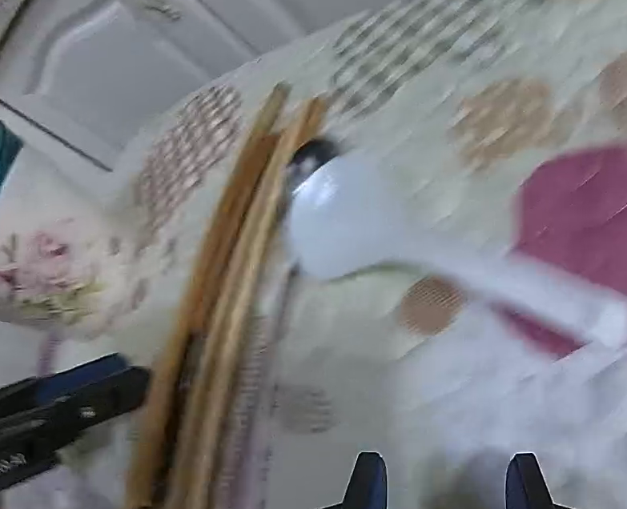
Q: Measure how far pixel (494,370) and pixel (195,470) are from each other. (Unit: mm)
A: 134mm.
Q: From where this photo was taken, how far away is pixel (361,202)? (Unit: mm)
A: 201mm.
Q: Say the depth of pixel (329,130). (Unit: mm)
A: 246mm.
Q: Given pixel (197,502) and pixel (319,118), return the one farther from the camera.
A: Pixel (319,118).
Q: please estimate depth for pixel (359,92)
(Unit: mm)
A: 245mm.
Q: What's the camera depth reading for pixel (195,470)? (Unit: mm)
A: 194mm.
